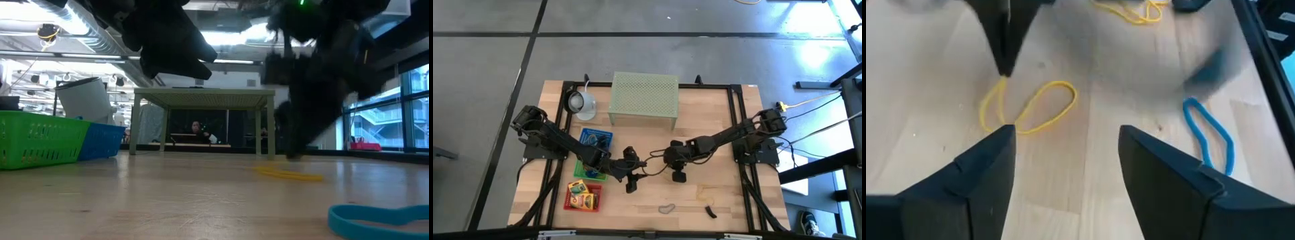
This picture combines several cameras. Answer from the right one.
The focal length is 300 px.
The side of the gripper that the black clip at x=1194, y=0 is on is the right.
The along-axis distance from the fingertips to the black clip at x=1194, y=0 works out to 0.284 metres.
